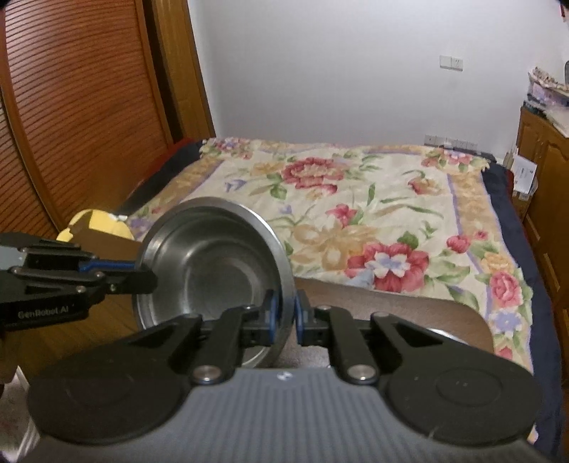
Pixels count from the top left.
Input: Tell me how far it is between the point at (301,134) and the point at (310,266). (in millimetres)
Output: 1602
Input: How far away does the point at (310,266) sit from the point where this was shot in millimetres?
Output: 646
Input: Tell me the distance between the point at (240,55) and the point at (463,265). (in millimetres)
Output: 2026
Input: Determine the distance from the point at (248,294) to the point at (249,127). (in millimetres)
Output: 2183
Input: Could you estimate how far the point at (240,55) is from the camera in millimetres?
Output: 1691
